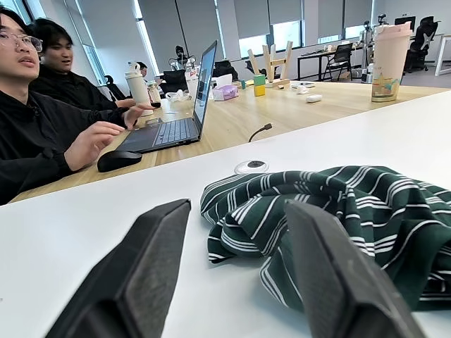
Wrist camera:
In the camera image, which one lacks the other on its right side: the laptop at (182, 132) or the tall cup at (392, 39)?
The tall cup
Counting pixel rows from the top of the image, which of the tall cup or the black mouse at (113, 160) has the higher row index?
The black mouse
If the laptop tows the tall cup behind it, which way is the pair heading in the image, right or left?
Left
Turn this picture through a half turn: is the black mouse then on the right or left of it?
Right
